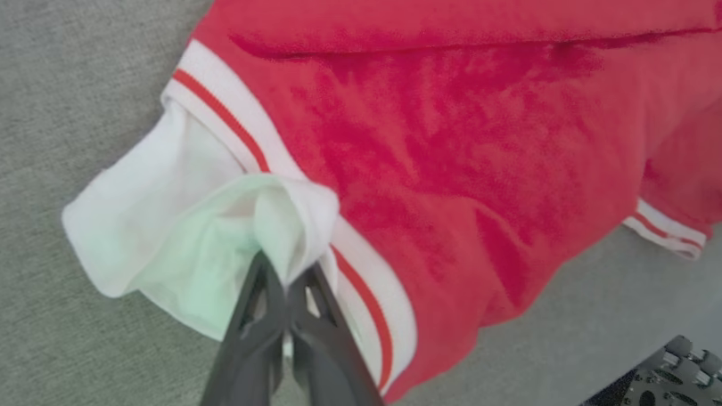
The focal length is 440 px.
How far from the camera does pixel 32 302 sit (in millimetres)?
128

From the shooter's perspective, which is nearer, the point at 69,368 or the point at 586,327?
the point at 69,368

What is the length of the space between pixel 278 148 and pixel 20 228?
0.089m

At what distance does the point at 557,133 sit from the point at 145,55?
0.539ft

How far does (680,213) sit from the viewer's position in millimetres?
242

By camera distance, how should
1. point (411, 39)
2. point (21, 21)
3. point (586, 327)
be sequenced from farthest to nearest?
point (586, 327), point (411, 39), point (21, 21)

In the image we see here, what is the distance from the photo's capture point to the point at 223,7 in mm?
142

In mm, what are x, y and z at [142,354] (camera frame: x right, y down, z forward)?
(-76, 54, 143)

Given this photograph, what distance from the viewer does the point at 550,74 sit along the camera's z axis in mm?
198

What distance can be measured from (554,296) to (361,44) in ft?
0.484

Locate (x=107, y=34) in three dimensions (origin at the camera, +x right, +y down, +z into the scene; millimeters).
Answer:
(-87, -58, 138)

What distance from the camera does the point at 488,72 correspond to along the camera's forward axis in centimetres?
18.9

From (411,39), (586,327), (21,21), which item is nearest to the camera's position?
(21,21)

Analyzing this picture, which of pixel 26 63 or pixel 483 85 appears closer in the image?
pixel 26 63

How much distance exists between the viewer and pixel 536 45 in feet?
0.646

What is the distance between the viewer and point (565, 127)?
19.4 cm

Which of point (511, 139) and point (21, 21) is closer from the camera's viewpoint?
point (21, 21)

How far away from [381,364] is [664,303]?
0.190 m

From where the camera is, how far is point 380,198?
6.27 inches

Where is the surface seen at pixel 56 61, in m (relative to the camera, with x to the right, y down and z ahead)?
(-0.102, -0.048, 0.131)

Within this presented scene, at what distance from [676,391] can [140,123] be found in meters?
0.625

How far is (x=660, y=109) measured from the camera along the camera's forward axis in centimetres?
21.5

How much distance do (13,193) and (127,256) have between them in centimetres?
4.6
